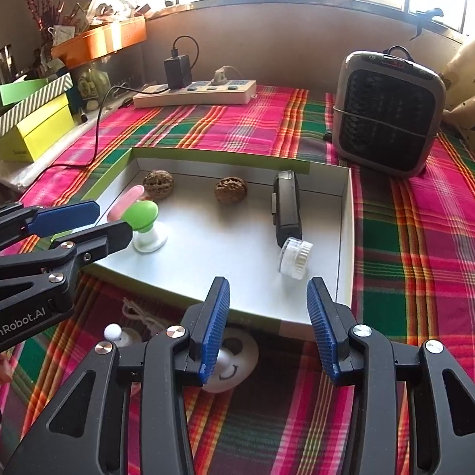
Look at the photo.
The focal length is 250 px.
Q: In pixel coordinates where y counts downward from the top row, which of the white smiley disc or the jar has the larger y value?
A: the white smiley disc
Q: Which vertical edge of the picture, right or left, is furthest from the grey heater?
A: left
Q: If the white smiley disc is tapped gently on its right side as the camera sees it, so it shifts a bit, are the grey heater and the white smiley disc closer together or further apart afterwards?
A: further apart
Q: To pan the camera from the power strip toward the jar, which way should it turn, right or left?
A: right
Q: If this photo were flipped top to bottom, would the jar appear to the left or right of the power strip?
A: right
